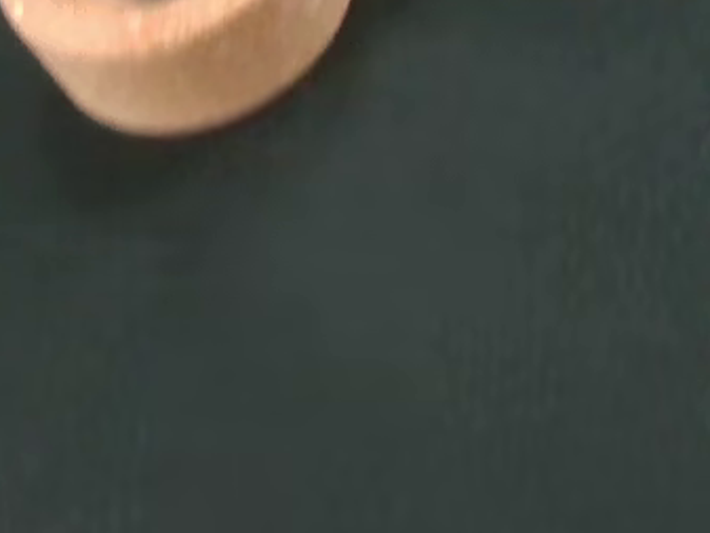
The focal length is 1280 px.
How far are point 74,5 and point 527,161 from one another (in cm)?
10.4

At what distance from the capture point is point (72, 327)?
0.28 meters

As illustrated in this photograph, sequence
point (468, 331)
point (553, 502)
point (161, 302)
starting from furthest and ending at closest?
point (161, 302) → point (468, 331) → point (553, 502)

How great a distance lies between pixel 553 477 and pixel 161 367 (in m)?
0.09

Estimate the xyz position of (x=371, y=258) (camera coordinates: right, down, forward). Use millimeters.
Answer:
(4, -2, 268)

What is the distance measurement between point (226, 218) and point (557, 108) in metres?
0.07

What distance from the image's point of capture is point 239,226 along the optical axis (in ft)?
0.92

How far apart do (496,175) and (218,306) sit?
0.07m

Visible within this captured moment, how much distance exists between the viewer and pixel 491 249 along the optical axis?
10.32 inches

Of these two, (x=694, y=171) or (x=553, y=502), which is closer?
(x=553, y=502)

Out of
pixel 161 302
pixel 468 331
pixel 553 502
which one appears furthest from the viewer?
pixel 161 302

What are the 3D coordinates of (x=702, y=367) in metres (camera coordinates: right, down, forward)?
(0.064, 0.019, 0.240)

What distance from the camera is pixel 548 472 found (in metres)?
0.24

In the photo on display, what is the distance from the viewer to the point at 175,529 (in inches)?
9.89

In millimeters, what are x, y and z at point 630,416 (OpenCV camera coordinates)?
(51, 28, 239)

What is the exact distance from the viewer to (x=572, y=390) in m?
0.24

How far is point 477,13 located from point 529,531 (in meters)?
0.12

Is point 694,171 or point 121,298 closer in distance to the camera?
point 694,171

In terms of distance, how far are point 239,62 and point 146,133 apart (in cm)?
3.3

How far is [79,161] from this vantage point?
301mm

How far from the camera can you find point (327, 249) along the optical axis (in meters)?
0.27

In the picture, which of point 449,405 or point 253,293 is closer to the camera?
point 449,405

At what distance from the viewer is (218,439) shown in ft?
0.85
